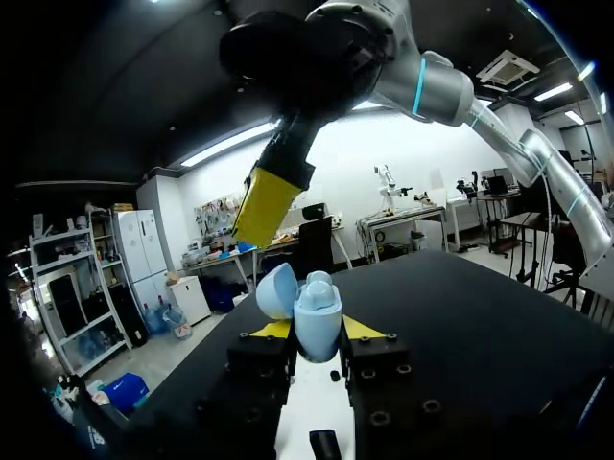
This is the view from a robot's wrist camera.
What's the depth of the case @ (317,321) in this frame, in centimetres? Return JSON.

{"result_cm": 9.0}

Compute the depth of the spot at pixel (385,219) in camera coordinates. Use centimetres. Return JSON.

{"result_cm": 217.5}

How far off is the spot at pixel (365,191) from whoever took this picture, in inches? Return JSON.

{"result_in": 115.8}

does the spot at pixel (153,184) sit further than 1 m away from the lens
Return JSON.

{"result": true}

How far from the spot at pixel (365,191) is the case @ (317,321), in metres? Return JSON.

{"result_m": 3.034}

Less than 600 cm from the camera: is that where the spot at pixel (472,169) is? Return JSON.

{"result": true}

